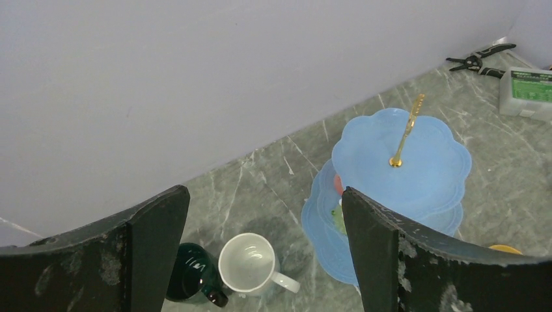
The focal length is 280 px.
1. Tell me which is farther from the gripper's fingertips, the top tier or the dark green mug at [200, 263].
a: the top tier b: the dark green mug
b
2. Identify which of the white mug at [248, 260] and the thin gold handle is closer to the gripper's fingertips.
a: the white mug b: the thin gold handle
b
